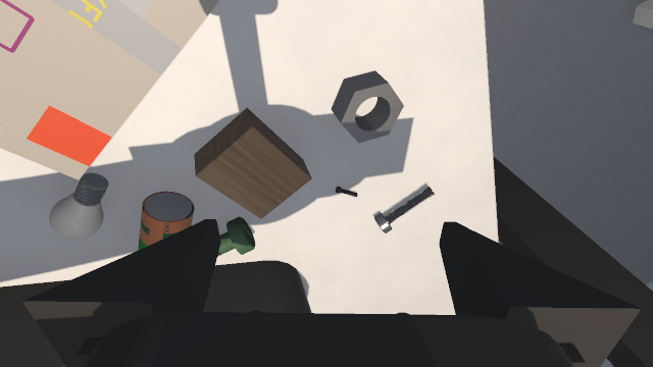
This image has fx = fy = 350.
**If the end effector travels 2 cm straight along where it's pointed, does it stop short of the bolt at column 237, row 238? Reply YES or NO.**
YES

**How far forward must the end effector still travel before its fingertips come level with the bulb at column 81, row 209?**
2.7 cm

**left or right to line up w/ the bolt at column 346, row 192?**
right

